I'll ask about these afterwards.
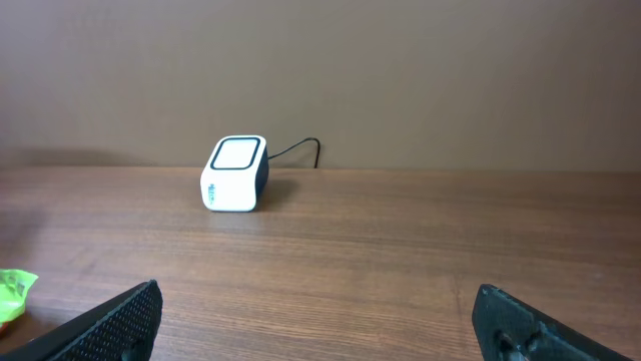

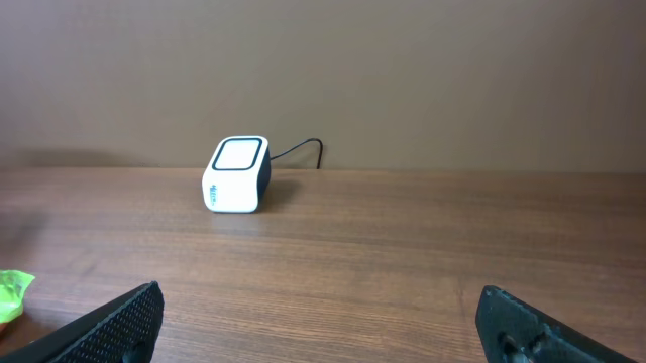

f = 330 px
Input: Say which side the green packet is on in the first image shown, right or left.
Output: left
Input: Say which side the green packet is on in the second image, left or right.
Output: left
